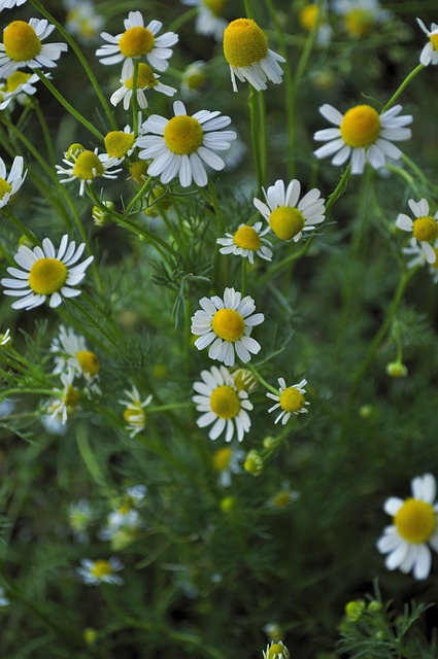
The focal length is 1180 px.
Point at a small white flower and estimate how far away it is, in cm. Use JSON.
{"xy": [363, 136], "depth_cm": 25.1}
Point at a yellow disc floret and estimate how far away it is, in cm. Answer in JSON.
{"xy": [244, 43], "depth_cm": 25.7}
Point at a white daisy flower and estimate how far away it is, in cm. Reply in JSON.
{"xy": [184, 144], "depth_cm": 25.5}
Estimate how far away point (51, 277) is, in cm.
26.4
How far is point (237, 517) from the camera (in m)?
0.34
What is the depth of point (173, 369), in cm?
33.6
